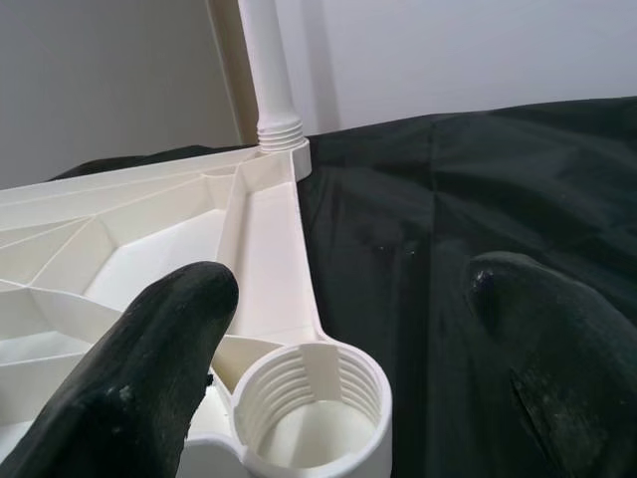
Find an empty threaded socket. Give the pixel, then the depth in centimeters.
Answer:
(313, 403), 14.1 centimeters

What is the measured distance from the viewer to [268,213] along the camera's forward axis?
11.91 inches

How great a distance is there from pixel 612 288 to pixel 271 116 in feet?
0.936

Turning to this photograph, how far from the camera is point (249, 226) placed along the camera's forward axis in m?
0.286

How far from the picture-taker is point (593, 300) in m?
0.068

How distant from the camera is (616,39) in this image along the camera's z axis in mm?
389

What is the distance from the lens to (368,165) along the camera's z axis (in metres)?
0.378

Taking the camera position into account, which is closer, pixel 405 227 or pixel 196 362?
pixel 196 362

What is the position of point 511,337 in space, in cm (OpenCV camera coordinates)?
(3.9, 2.1, 8.3)

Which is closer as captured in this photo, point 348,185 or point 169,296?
point 169,296

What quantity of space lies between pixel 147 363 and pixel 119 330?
1.1 centimetres

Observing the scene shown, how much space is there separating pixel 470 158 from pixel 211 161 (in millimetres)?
223

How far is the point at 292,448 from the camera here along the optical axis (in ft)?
0.420

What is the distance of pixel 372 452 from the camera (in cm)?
9.5

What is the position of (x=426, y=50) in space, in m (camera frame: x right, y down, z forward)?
(0.115, -0.197, 0.432)

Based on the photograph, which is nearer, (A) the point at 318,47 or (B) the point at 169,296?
(B) the point at 169,296

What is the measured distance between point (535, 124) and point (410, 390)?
0.331 metres

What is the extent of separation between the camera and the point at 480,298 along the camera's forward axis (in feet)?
0.303
